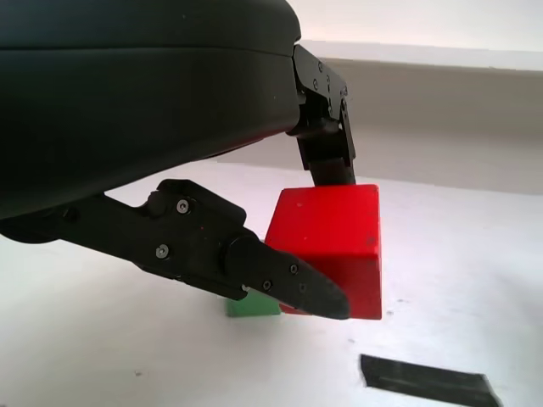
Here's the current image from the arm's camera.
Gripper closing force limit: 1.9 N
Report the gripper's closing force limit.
1.9 N
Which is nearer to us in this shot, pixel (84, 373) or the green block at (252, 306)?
pixel (84, 373)
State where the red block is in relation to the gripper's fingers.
The red block is between the gripper's two black fingers.
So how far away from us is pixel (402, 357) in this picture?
approx. 22.1 centimetres
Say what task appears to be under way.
The robot seems to be picking up or placing a block, possibly to stack it on the green one.
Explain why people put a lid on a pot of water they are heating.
A lid traps heat and steam, so the water boils faster.
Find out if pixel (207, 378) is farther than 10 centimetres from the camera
yes
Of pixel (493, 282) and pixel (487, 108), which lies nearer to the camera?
pixel (493, 282)
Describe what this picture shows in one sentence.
A black robotic gripper is around a red block above a white surface, with a green object partly hidden behind it and a black strip lying nearby.
